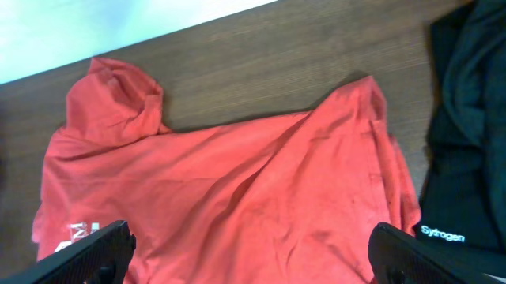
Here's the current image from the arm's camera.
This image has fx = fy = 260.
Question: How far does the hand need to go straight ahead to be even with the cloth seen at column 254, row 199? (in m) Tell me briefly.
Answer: About 0.237 metres.

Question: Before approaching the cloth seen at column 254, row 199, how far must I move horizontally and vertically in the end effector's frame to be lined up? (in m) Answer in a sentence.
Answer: Move 0.003 metres to the right and 0.165 metres down.

